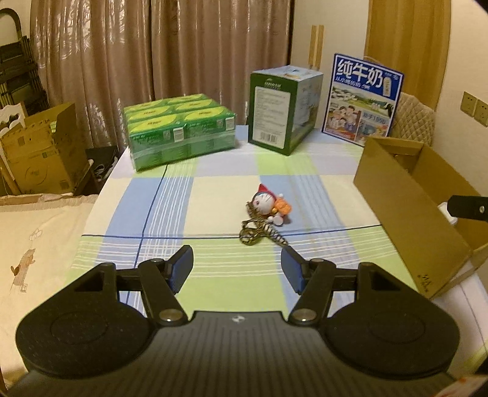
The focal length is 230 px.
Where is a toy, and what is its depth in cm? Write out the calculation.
Pixel: (273, 207)
Opposite edges: (253, 196), (287, 214)
Apparent span = √((287 - 253)² + (214 - 196)²) = 38 px
Physical span ≈ 6.6 cm
Depth = focal length · physical span / apparent span = 230 · 6.6 / 38 = 39.9 cm
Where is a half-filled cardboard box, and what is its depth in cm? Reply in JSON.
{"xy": [402, 178], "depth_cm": 32.5}
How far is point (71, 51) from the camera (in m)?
1.014
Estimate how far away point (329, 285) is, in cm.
7.7
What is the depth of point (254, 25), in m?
1.118
